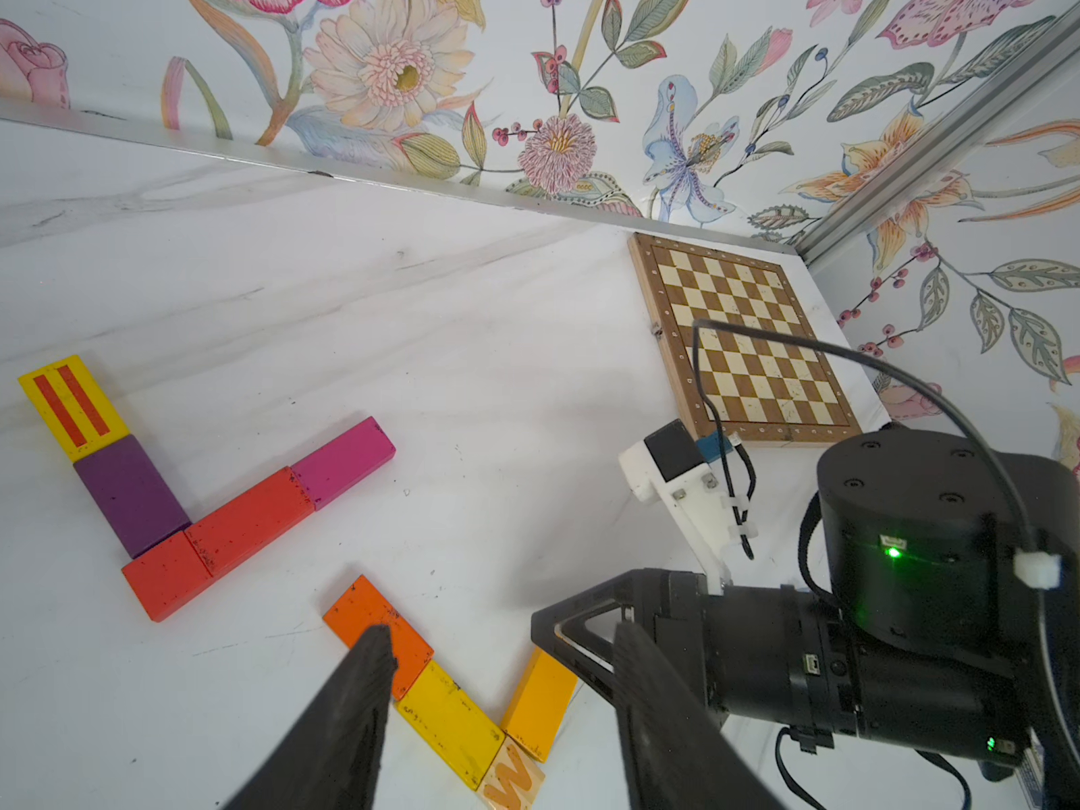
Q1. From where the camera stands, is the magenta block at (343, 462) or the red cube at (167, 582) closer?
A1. red cube

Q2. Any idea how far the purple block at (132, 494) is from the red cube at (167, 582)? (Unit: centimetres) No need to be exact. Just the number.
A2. 5

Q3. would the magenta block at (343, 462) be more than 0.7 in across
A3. yes

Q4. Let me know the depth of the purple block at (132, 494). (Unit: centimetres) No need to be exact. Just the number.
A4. 24

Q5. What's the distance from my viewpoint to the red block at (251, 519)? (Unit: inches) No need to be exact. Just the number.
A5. 10

